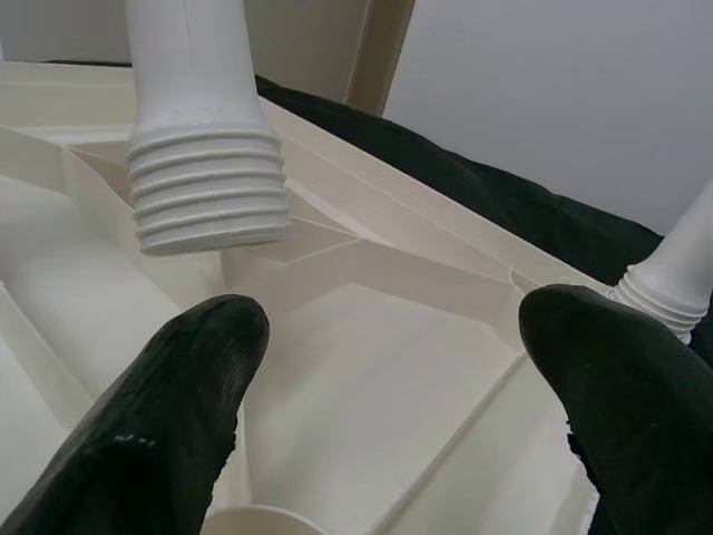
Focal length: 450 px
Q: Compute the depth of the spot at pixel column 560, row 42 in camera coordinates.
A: 0.511m
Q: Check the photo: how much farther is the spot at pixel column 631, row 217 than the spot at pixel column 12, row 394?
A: 0.363m
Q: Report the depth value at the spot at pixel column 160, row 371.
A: 0.066m
